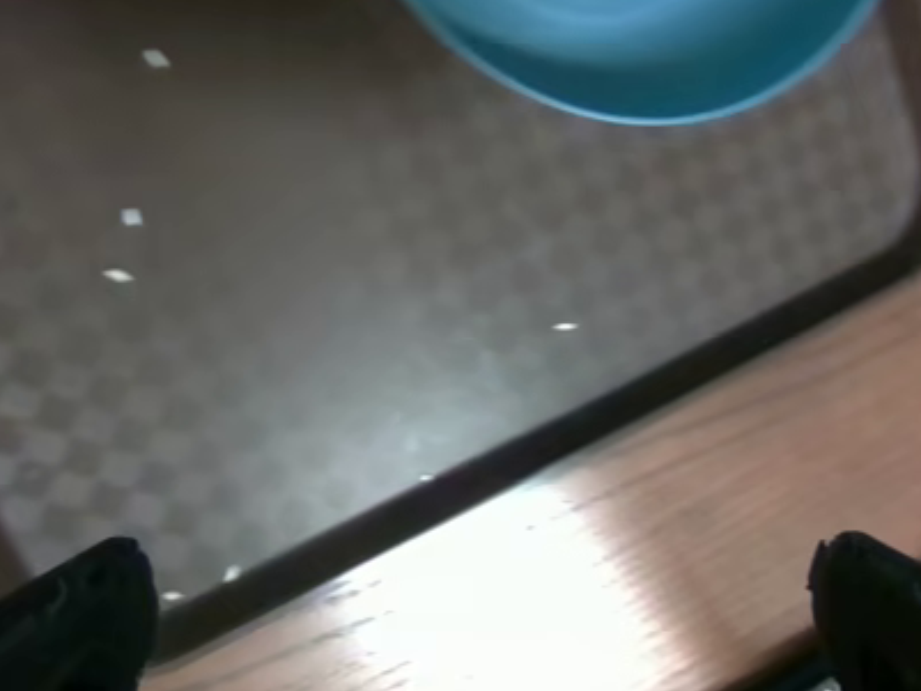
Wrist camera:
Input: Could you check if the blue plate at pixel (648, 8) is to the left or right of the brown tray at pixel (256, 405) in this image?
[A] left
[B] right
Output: [B]
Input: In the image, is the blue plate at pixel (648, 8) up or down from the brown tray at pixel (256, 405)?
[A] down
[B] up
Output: [B]
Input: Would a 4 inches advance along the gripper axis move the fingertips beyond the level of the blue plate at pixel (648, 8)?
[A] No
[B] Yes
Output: [A]
